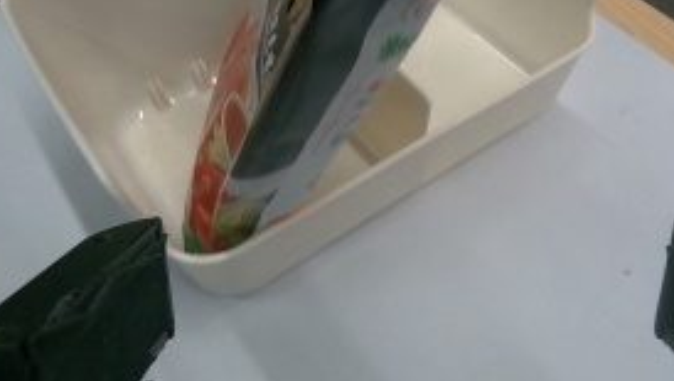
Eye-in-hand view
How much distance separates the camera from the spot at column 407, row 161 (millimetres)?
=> ~222 millimetres
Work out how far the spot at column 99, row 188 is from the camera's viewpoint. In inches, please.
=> ~10.7 inches
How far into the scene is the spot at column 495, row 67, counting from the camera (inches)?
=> ~12.1 inches
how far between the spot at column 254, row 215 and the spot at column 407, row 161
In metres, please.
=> ~0.069 metres
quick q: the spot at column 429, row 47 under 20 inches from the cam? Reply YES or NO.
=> YES
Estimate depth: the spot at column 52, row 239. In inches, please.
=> ~10.1 inches
